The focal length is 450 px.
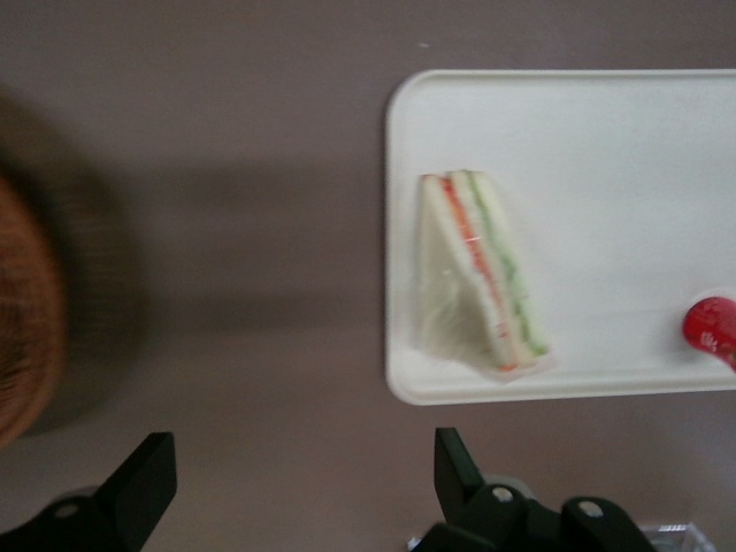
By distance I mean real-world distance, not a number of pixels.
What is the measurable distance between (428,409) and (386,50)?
29.6 cm

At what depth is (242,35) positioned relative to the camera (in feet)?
0.98

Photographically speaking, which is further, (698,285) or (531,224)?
(698,285)

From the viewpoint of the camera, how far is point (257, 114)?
1.034ft

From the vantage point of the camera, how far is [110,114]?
1.013 feet

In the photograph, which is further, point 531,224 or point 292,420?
point 292,420

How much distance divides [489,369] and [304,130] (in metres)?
0.25

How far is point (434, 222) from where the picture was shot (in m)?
0.35

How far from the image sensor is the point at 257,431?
399 mm

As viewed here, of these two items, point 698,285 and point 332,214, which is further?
point 698,285

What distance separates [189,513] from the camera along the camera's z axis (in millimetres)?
423

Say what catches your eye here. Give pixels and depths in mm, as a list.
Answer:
- small red-and-white cup (713, 328): 360 mm
- tray (608, 127): 332 mm
- sandwich (481, 271): 352 mm
- basket (23, 311): 299 mm

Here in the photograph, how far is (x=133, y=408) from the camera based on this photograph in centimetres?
38.3

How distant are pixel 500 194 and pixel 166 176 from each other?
0.25m

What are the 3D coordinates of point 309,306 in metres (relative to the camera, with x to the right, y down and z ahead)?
(-0.050, 0.020, 0.364)

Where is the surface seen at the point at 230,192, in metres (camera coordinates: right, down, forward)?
(-0.105, -0.066, 0.331)

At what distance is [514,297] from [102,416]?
36.4 cm

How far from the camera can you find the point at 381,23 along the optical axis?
0.991ft
